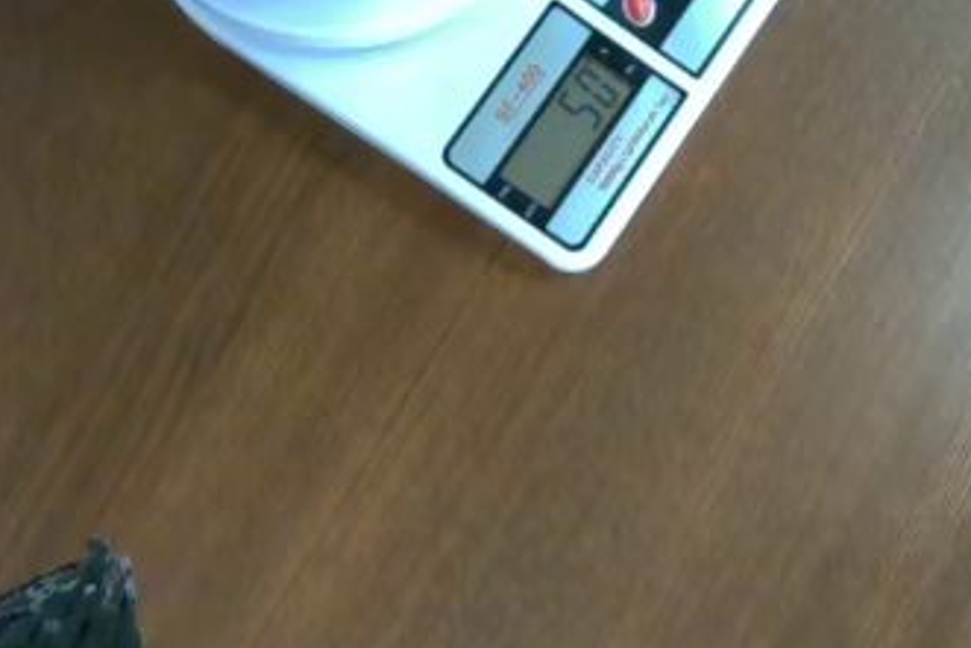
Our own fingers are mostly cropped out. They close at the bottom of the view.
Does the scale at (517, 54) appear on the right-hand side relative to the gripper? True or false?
False.
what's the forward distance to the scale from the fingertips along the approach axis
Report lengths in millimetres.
Approximately 249 millimetres.
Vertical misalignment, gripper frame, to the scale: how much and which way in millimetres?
Nudge it 3 millimetres up.
